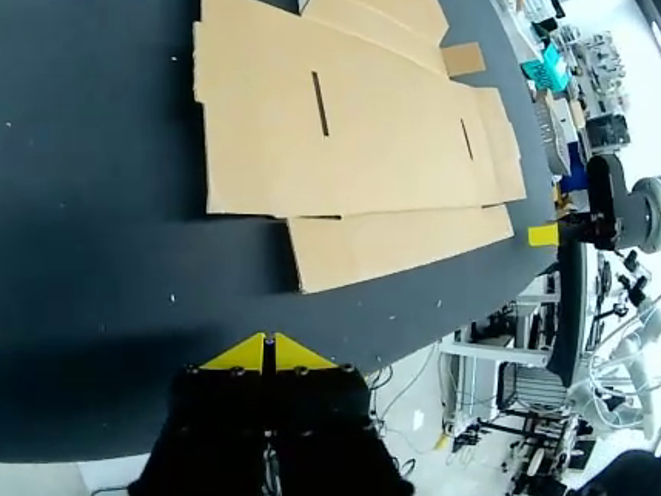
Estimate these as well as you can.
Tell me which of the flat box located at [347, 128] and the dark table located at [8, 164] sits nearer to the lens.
dark table
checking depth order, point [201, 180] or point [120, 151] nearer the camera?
point [120, 151]
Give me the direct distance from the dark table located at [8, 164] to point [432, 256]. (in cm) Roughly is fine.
25
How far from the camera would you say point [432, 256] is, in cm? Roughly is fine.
23
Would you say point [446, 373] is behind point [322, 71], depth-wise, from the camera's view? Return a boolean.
true
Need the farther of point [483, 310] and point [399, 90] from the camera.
point [483, 310]
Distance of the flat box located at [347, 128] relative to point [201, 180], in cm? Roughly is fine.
10
